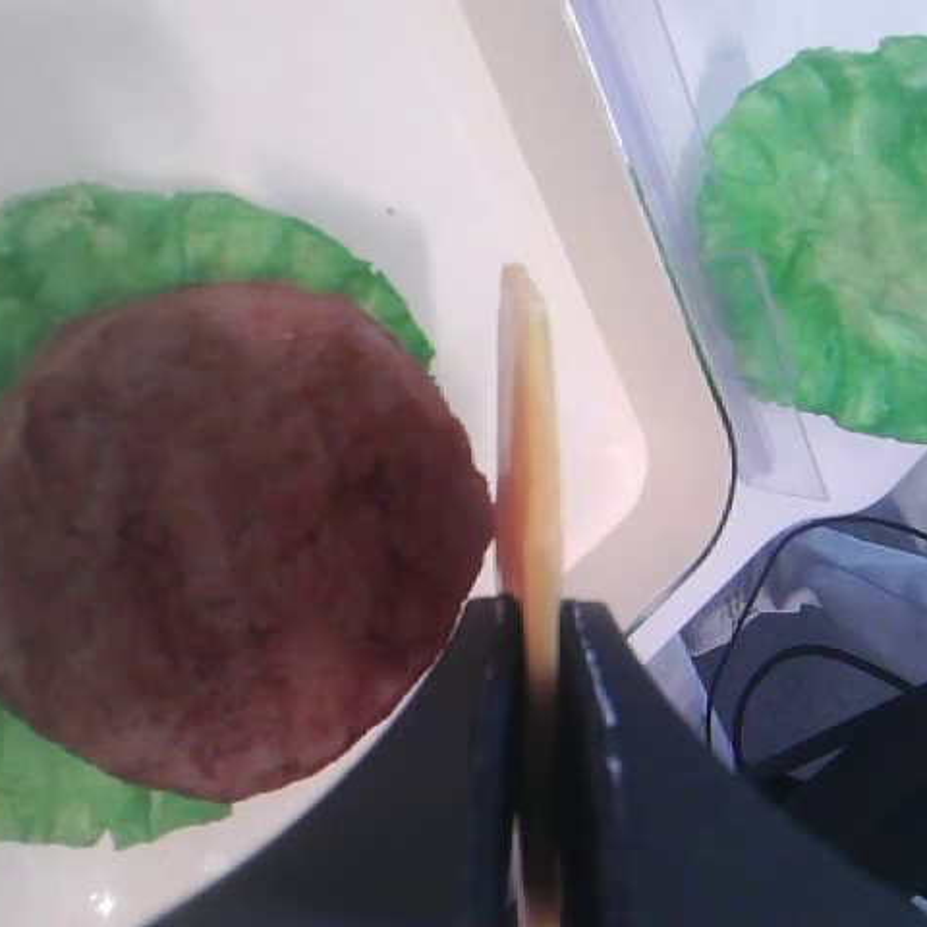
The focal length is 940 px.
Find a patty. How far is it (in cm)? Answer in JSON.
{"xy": [213, 522], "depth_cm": 15.6}
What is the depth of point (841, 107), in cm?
22.8
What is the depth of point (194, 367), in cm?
14.8
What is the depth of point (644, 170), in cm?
24.6
